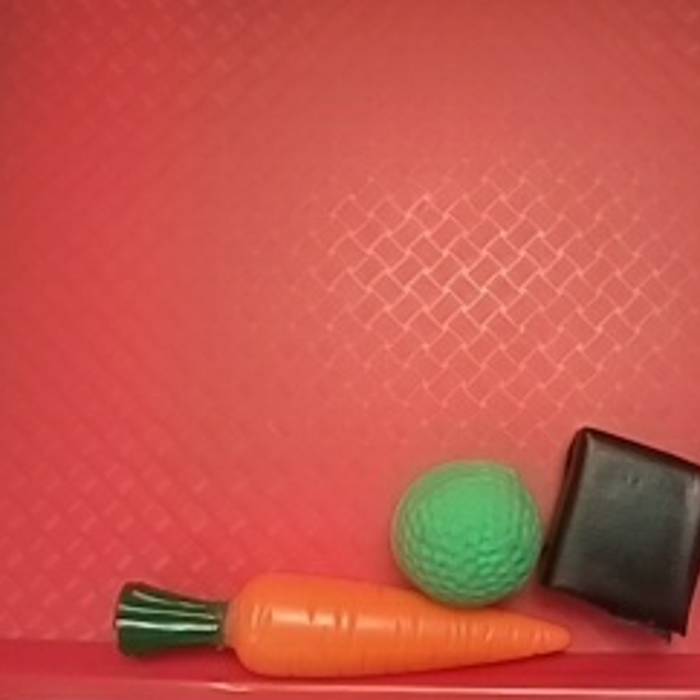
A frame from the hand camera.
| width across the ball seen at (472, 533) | 4.3 centimetres |
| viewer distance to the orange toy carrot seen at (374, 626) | 26.7 centimetres |
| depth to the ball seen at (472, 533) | 26.5 centimetres |
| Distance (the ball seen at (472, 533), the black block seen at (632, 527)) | 4.6 centimetres |
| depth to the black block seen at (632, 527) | 27.1 centimetres |
